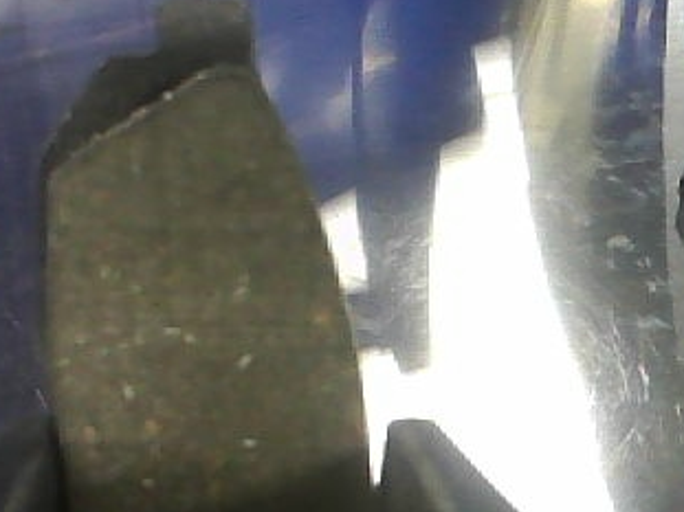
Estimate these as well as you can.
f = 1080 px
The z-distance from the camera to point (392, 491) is 11.3cm.
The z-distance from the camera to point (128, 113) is 10.8cm.
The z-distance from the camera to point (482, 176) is 51.6cm.
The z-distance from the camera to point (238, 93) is 10.9cm.
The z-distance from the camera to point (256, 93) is 11.1cm.
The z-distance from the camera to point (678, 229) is 51.7cm.
